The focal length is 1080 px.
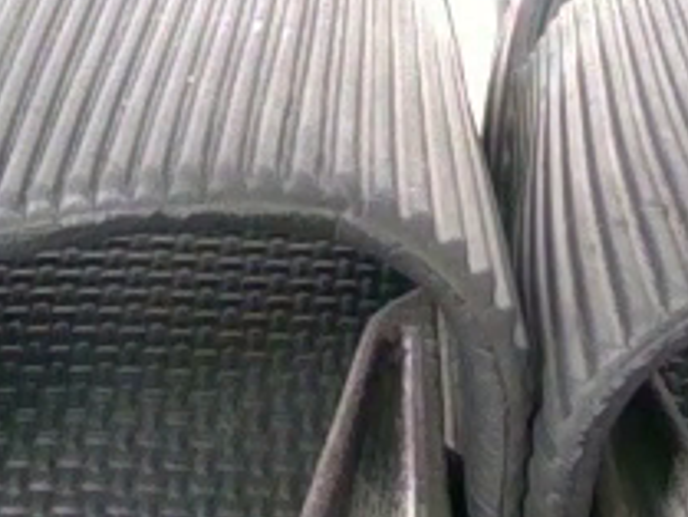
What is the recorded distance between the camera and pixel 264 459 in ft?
0.476

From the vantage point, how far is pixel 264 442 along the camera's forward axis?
14.6 centimetres

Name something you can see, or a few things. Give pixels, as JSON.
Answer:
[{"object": "black slippers", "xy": [100, 153]}]

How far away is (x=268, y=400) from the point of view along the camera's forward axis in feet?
0.493

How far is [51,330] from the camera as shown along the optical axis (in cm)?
15.8
